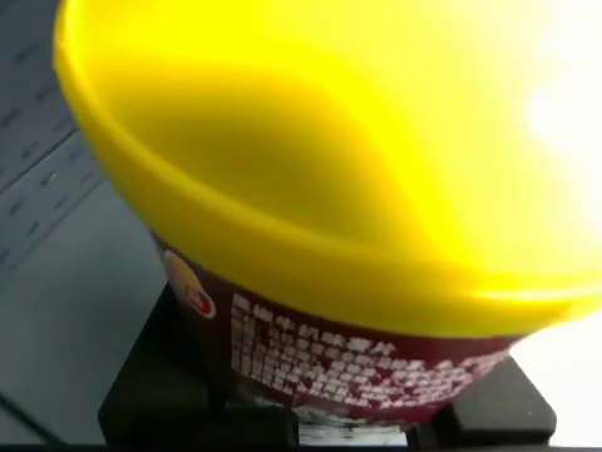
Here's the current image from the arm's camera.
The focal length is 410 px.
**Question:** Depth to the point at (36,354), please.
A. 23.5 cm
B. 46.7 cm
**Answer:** A. 23.5 cm

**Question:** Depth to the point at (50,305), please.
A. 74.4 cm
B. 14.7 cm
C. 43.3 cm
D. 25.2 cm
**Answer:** D. 25.2 cm

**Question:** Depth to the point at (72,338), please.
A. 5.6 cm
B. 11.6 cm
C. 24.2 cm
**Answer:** C. 24.2 cm

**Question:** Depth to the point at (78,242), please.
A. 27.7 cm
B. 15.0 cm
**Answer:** A. 27.7 cm

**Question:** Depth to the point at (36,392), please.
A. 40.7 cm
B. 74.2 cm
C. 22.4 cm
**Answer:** C. 22.4 cm

